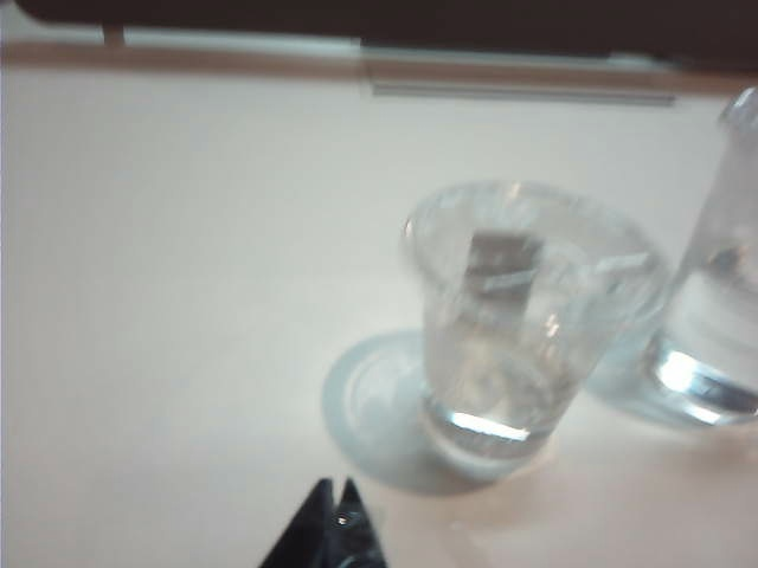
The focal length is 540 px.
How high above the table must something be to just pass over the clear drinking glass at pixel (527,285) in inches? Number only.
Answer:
4.3
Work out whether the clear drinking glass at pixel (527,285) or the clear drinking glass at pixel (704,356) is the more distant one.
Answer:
clear drinking glass at pixel (704,356)
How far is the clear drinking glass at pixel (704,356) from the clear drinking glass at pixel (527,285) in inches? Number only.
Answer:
4.7
